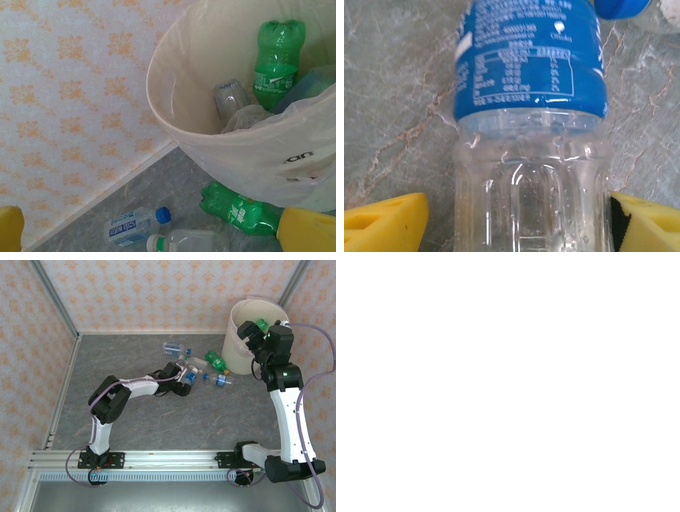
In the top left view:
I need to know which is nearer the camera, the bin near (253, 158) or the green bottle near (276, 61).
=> the bin
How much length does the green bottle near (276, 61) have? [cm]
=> 12.0 cm
